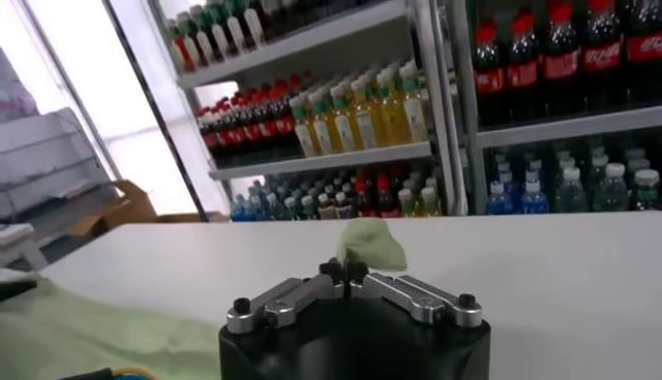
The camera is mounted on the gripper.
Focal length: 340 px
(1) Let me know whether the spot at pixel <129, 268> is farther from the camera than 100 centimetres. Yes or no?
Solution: No.
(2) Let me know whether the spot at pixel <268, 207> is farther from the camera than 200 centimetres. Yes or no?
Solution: No.
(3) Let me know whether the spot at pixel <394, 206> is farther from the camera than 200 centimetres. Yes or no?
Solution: No.
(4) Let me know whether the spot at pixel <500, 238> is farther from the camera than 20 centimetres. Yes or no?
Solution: Yes.
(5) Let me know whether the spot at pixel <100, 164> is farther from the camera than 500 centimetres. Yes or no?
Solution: No.
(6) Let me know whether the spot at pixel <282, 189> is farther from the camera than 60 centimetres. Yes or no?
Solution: Yes.
